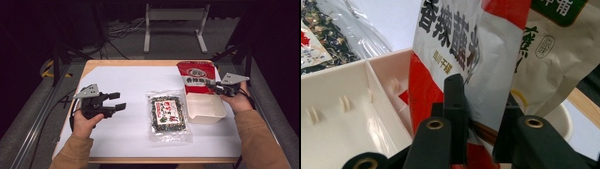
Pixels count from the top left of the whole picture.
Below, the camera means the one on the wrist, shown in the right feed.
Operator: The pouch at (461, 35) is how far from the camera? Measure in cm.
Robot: 9.1
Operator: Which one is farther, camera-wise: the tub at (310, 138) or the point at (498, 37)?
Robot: tub at (310, 138)
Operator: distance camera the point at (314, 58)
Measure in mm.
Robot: 205
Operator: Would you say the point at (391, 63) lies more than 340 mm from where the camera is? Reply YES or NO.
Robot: NO.
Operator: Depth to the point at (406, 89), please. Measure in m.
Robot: 0.222
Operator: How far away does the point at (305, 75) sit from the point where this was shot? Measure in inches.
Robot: 5.8
